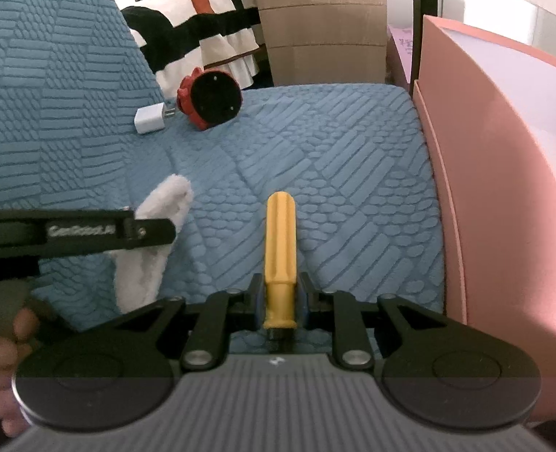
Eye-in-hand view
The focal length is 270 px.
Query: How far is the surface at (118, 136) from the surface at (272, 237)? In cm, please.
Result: 30.0 cm
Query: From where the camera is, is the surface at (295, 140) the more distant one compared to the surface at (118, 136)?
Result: No
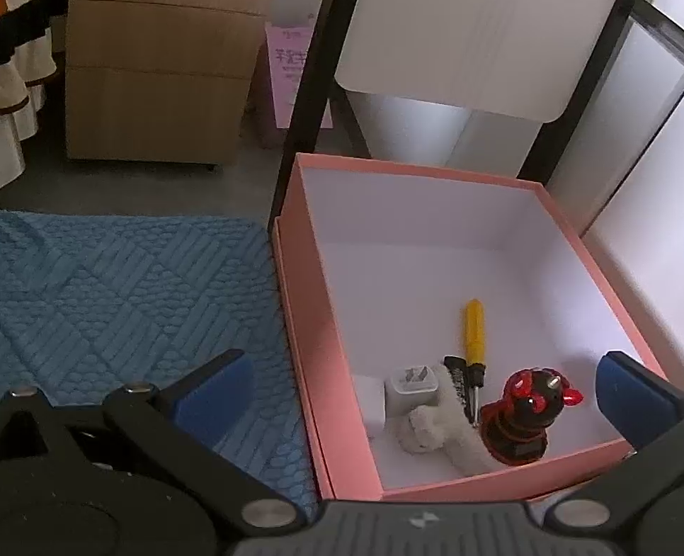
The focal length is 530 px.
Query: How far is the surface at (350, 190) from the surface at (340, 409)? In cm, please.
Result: 27.0 cm
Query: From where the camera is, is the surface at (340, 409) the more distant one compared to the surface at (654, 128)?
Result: No
